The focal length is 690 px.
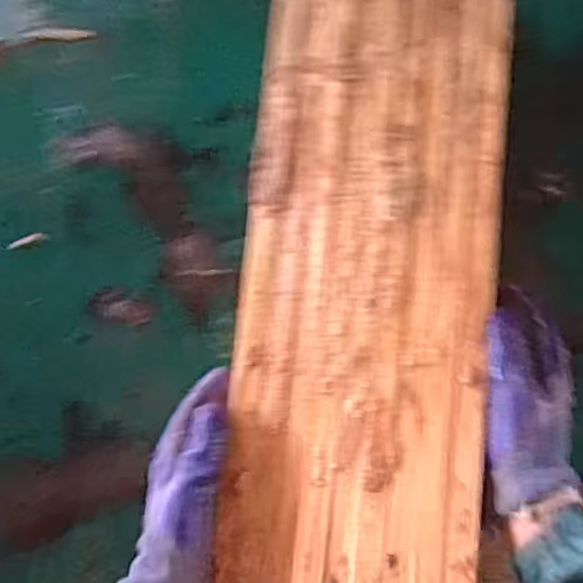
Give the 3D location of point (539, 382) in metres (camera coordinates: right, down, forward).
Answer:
(0.161, 0.059, 0.440)

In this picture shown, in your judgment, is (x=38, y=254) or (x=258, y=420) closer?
(x=258, y=420)

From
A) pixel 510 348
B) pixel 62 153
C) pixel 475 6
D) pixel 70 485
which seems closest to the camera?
pixel 510 348

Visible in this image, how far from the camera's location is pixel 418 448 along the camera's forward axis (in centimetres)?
44.2

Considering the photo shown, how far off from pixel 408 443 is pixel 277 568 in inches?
4.64

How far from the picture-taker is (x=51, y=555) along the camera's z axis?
0.56 m

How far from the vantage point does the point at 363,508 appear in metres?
0.44

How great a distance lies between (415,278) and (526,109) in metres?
0.25

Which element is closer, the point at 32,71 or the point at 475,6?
the point at 475,6

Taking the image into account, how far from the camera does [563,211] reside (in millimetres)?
592

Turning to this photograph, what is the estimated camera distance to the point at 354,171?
0.50 m

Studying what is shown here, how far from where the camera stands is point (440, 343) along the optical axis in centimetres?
45.6

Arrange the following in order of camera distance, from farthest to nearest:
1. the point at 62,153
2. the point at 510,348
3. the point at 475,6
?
the point at 62,153
the point at 475,6
the point at 510,348

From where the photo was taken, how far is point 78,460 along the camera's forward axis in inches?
22.49

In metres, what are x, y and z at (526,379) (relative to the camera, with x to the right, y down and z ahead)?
(0.150, 0.056, 0.433)

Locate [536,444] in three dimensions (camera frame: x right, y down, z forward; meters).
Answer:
(0.153, 0.096, 0.424)

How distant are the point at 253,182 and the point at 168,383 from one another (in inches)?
7.20

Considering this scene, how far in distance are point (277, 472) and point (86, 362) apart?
209mm

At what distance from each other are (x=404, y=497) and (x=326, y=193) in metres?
0.22

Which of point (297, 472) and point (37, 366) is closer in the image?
point (297, 472)

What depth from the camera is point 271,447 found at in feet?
1.52

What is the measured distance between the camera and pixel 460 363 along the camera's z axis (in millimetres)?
450

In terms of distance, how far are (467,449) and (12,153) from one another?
48.2 centimetres
